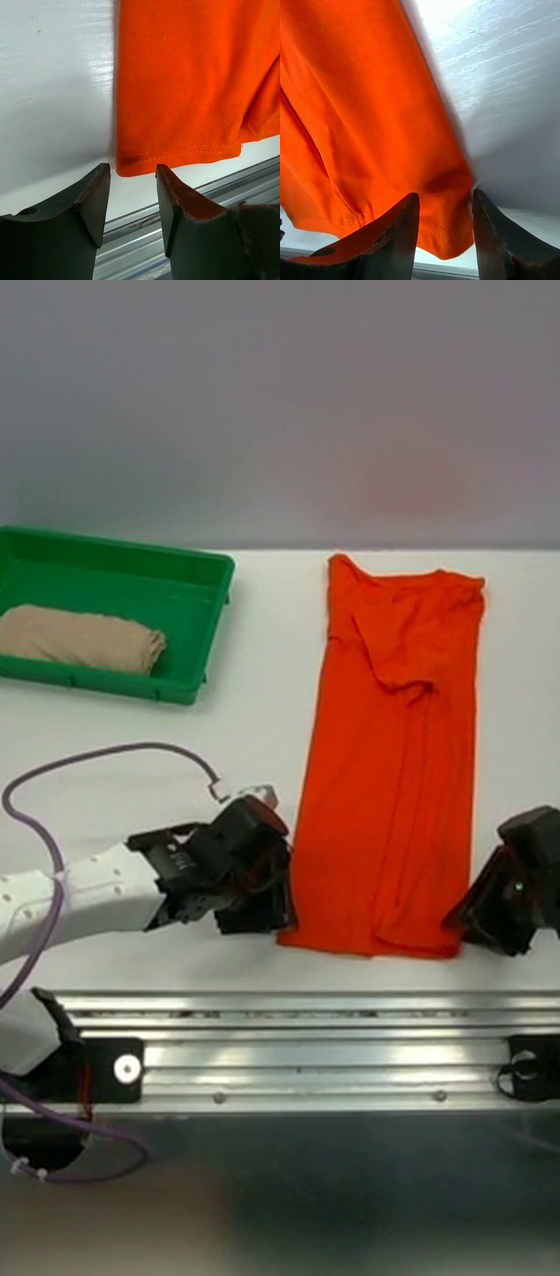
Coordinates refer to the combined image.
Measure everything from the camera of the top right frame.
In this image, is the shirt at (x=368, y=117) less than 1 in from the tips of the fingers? No
